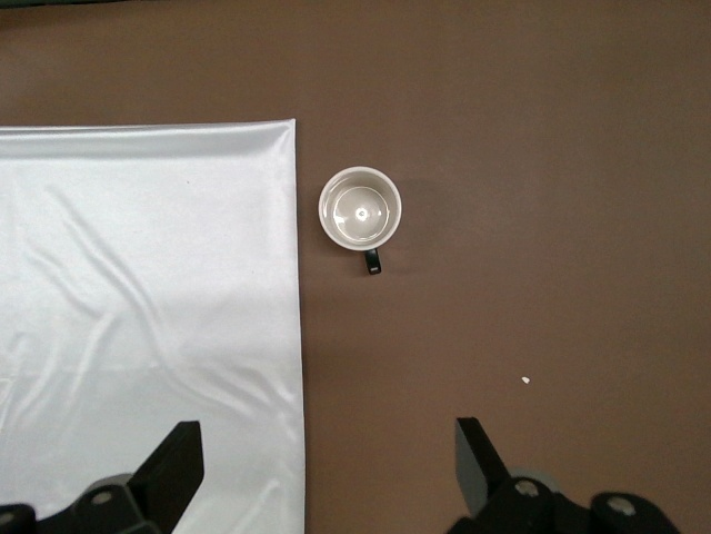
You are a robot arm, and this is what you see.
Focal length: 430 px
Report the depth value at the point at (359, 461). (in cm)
Depth: 58.6 centimeters.
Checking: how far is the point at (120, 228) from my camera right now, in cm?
The depth is 58.2 centimeters.
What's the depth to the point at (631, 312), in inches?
I'd say 22.1 inches.
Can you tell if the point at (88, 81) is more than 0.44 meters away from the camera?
Yes
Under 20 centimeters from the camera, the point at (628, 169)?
No
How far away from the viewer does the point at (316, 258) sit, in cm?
57.6 centimeters.
